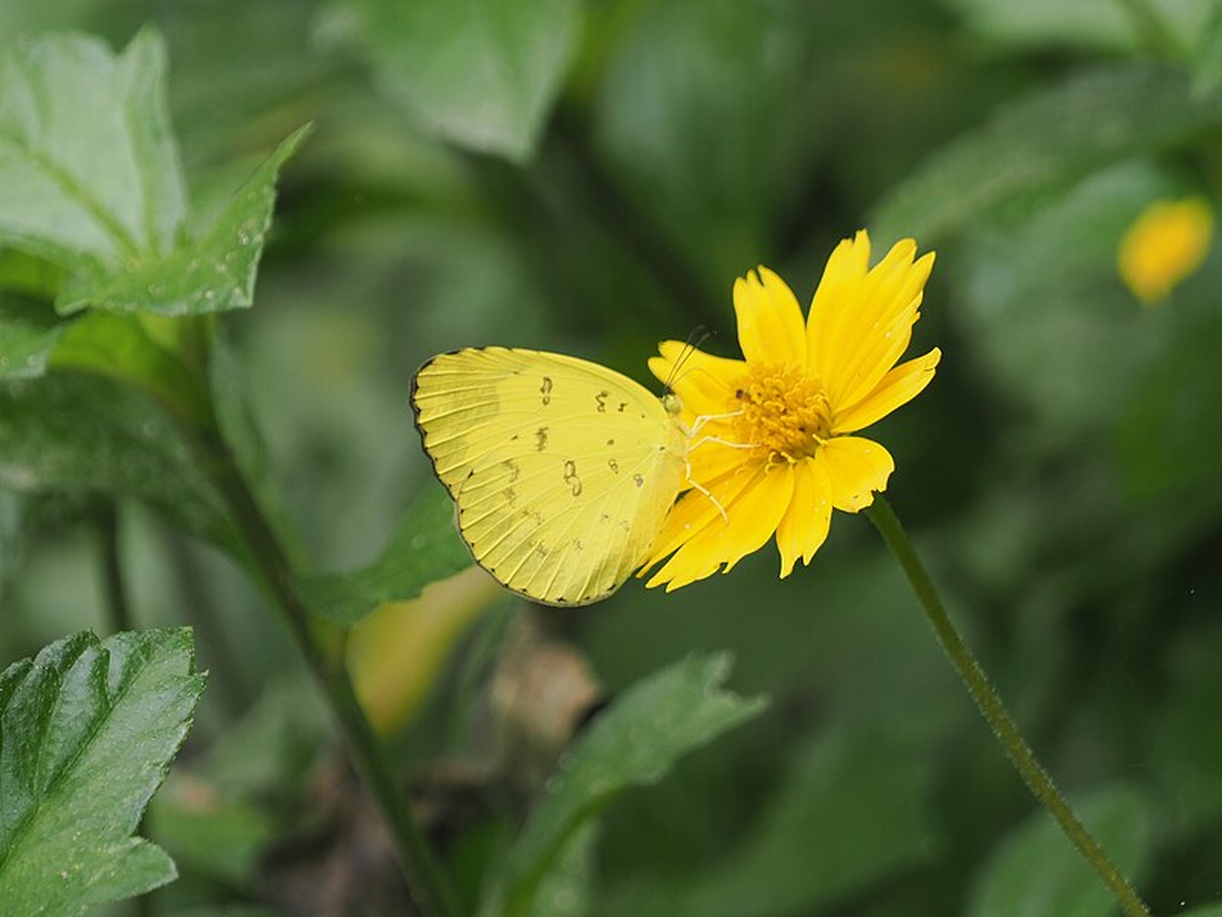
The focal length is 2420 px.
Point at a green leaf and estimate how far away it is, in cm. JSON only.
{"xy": [194, 262], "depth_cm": 19.3}
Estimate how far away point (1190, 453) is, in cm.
27.8
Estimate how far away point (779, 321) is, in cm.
19.3
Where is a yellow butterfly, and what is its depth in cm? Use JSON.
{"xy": [552, 466], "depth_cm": 20.0}
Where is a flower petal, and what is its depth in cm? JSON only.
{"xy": [863, 315], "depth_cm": 18.4}
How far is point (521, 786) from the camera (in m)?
0.270
